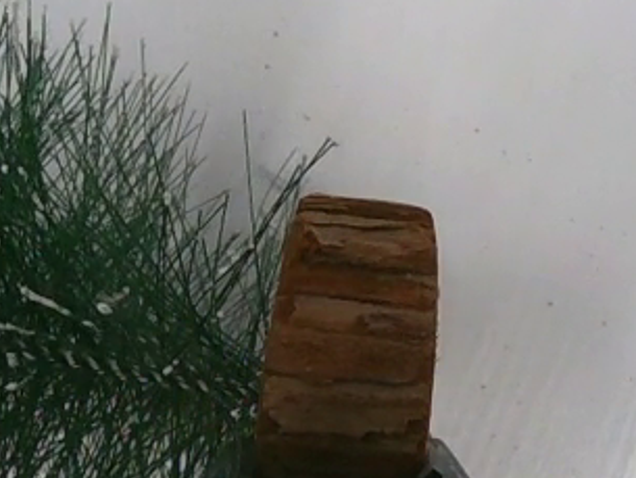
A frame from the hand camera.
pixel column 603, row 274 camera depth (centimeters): 22.3
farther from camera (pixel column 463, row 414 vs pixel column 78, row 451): pixel column 463, row 414
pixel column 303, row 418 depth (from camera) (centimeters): 12.2
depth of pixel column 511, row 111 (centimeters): 23.4
